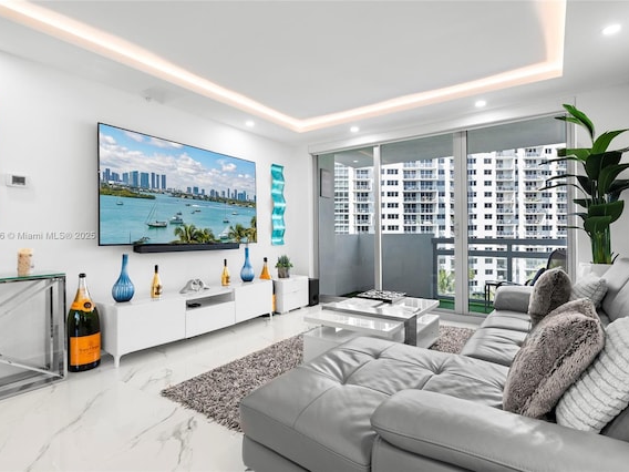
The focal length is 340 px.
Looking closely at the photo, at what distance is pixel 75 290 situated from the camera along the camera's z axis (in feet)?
9.78

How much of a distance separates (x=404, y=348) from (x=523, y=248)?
291cm

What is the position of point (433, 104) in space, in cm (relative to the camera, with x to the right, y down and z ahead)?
(133, -147, 388)

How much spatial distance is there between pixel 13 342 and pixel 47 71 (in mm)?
2216

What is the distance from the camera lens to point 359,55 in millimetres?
2969

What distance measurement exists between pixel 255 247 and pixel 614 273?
376 cm

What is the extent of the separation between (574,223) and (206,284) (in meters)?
4.11

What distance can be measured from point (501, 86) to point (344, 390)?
11.3 feet

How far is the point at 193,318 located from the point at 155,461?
1821 millimetres

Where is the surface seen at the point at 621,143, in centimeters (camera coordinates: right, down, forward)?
(287, -87, 328)

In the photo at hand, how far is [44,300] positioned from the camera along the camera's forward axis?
276 cm

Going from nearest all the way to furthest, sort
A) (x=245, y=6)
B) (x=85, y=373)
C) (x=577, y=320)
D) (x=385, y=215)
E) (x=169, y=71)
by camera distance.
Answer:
1. (x=577, y=320)
2. (x=245, y=6)
3. (x=85, y=373)
4. (x=169, y=71)
5. (x=385, y=215)

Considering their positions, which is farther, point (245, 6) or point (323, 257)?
point (323, 257)

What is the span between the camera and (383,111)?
4205 millimetres

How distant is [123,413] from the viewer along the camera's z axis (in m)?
2.11

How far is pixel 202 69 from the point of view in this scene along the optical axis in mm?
3177

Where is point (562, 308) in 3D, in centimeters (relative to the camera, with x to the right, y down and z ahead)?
(111, 32, 156)

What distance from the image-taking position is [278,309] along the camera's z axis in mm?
4675

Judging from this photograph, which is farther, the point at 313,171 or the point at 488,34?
the point at 313,171

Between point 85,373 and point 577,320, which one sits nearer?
point 577,320

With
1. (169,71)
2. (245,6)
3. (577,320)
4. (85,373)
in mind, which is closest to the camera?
(577,320)

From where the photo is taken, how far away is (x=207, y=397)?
228 cm

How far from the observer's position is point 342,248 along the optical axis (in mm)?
5424
